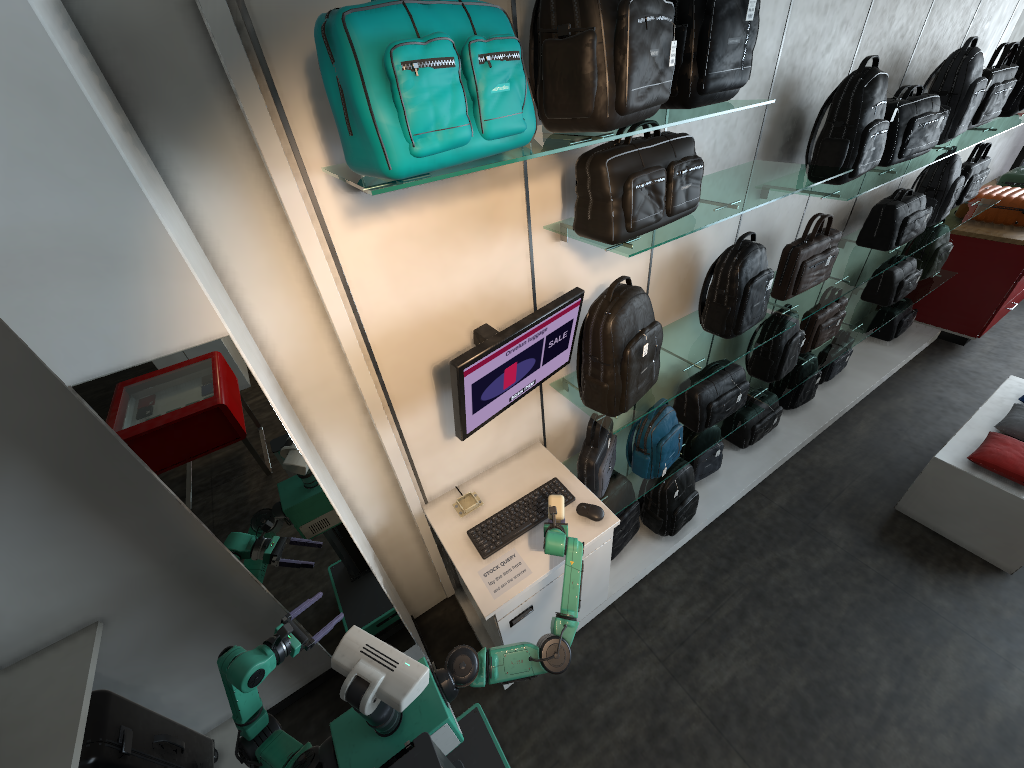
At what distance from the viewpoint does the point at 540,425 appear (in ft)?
6.240

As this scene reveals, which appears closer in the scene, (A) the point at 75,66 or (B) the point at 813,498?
(A) the point at 75,66

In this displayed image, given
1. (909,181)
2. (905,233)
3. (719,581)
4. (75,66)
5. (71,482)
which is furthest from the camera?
(909,181)

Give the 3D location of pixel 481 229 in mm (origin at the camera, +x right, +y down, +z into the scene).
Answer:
(-95, -481, 1269)

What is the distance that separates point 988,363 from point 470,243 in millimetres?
4500

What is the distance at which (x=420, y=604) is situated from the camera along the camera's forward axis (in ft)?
7.047

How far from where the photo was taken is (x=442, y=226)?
119.7 centimetres

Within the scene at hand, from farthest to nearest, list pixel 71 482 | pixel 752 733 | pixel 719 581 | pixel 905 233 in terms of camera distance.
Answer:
pixel 905 233, pixel 719 581, pixel 752 733, pixel 71 482

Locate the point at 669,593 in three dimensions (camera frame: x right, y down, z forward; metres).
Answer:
(0.834, 1.109, 2.157)

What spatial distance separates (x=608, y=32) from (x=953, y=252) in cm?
424.5

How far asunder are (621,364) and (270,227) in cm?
110.4

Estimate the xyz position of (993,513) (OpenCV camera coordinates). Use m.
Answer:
(2.387, 0.642, 2.020)

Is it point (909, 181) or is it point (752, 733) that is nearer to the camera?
point (752, 733)

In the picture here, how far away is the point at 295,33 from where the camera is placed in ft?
2.745

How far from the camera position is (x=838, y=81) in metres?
1.902

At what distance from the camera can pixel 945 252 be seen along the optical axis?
10.192ft

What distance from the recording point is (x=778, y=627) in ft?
6.506

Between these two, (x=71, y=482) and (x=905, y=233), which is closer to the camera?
(x=71, y=482)

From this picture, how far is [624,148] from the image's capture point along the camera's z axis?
1092 millimetres

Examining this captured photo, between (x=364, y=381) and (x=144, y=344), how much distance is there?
581 mm

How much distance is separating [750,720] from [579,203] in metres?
2.176

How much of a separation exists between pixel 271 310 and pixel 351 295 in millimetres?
210

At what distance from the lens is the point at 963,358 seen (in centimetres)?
338.9
